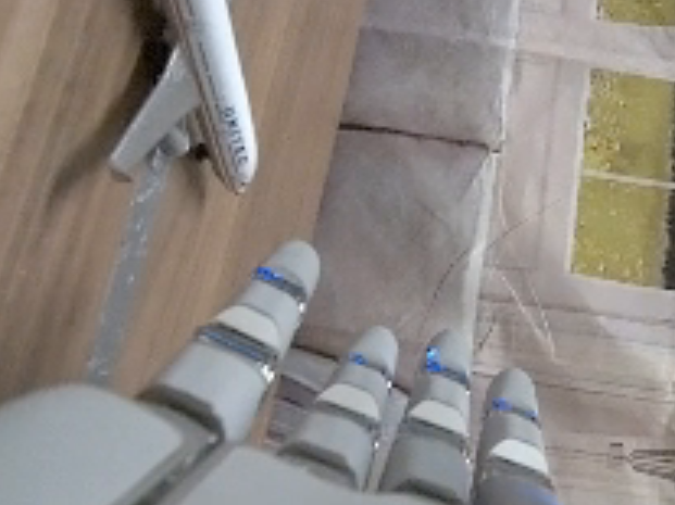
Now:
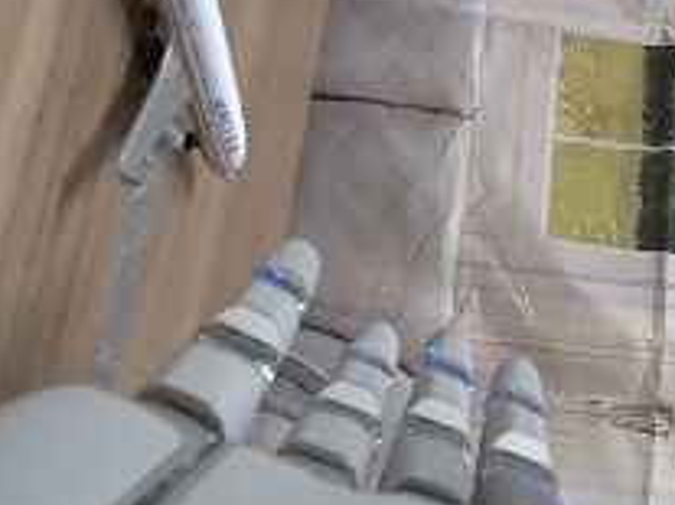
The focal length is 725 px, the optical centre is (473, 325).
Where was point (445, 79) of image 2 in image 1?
[472, 112]
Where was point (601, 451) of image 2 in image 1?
[622, 496]
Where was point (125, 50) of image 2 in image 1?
[131, 52]
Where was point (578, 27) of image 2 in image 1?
[608, 63]
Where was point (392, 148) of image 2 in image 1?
[417, 179]
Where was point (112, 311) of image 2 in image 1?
[107, 317]
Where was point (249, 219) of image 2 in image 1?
[265, 240]
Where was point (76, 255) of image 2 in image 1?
[68, 255]
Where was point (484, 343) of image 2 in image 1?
[504, 379]
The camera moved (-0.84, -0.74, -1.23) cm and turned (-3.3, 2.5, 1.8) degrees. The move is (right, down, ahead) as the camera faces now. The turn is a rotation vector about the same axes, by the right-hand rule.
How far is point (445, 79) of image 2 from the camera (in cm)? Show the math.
Same point in image 1: (472, 112)
Lens distortion: small, but non-square pixels can throw off triangulation
Depth: about 55.1 cm
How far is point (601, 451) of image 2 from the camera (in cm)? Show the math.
Same point in image 1: (622, 496)
Lens distortion: small, but non-square pixels can throw off triangulation
Depth: about 54.8 cm
